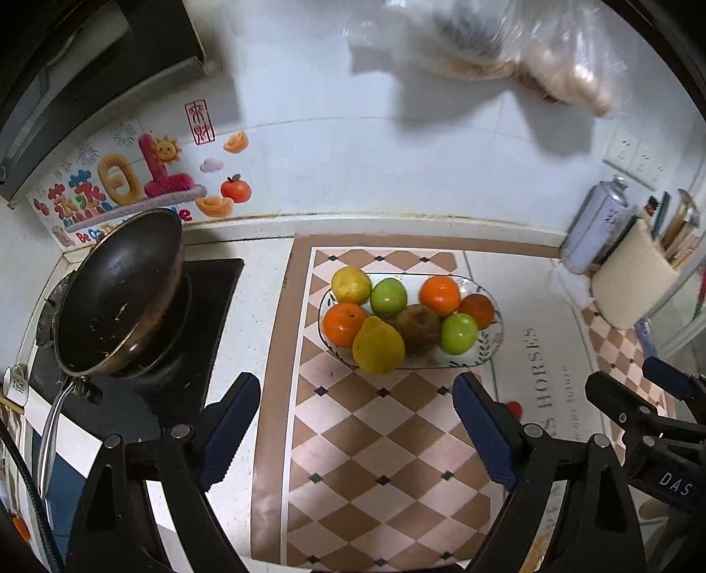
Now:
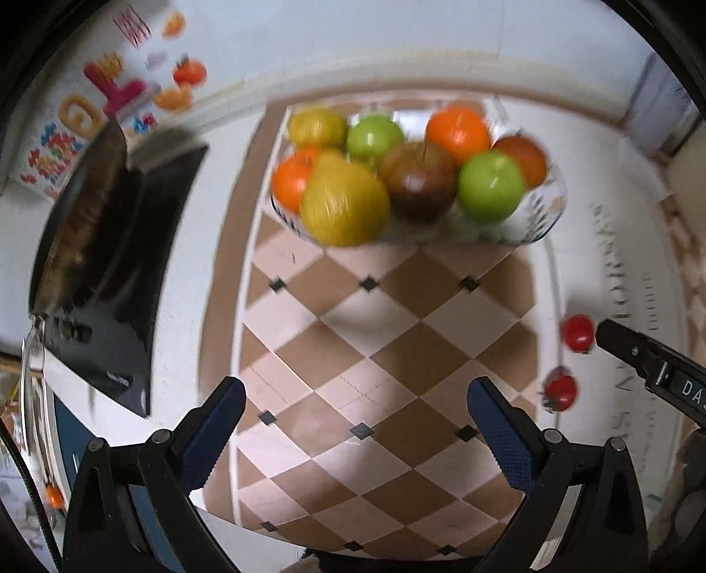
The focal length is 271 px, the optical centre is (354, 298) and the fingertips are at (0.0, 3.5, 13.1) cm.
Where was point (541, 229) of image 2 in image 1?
[487, 355]
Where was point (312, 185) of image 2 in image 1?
[364, 338]
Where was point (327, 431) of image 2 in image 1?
[360, 482]
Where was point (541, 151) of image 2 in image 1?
[491, 302]
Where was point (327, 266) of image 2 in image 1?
[355, 380]
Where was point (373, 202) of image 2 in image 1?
[396, 349]
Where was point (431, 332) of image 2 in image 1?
[422, 419]
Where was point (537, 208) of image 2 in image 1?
[485, 341]
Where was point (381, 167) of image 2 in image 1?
[396, 324]
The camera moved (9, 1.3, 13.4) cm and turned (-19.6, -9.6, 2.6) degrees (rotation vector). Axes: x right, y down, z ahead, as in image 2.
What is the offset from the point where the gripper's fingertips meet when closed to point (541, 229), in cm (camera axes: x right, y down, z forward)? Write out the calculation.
Same point in image 1: (487, 355)
Lens distortion: too large to triangulate
Estimated depth ≈ 17.9 cm
Right of the camera ≈ 15.5 cm
Down from the camera ≈ -5.7 cm
Offset = (right, down, depth) - fingertips = (15.5, -5.7, 17.9) - (0.0, 3.5, 13.1) = (15.5, -9.2, 4.8) cm
Would closing now pinch that exact spot? no
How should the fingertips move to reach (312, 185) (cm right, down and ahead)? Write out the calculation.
Same point in image 1: (364, 338)
Lens distortion: small
With the camera's turn undone = (364, 338) rotated by (19.6, 9.6, -2.6) degrees = (411, 242)
Parallax in x = 411 - 312 = 99 px
Pixels from centre = 411 - 354 = 57 px
Depth = (focal length · move right - pixels from centre · move ahead) / parallax = (271 · 9 - 57 · 13.4) / 99 = (2439 - 763.8) / 99 = 1675.2 / 99 = 16.9 cm
Right of the camera ≈ -2.8 cm
Down from the camera ≈ -7.6 cm
Offset = (right, down, depth) - fingertips = (-2.8, -7.6, 16.9) - (0.0, 3.5, 13.1) = (-2.8, -11.1, 3.8) cm
Would closing now pinch that exact spot? no
